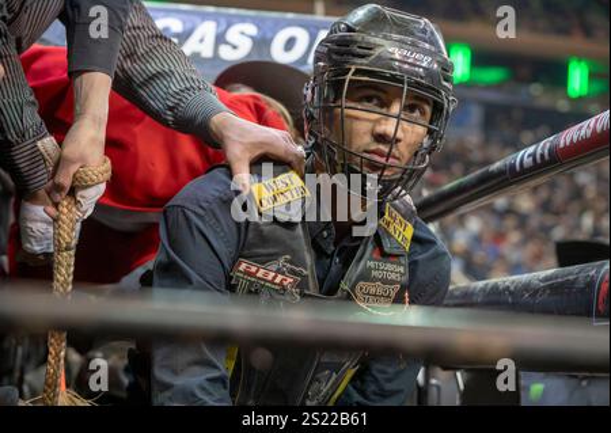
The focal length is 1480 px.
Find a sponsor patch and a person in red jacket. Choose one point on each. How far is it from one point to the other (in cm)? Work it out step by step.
Sponsor patch: pixel (268, 278), depth: about 290.1 cm
Person in red jacket: pixel (133, 171), depth: about 353.1 cm
Difference in the image plane: about 40.6 cm
Depth difference = 353.1 - 290.1 = 63.0 cm
Distance = sqrt(difference in the image plane^2 + depth difference^2) = sqrt(40.6^2 + 63.0^2) = 74.9 cm
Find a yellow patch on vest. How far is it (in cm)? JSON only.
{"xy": [279, 190], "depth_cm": 293.2}
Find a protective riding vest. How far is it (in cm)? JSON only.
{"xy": [298, 281], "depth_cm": 293.5}
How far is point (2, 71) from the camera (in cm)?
283.3
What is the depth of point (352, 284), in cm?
299.3
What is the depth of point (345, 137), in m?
2.947
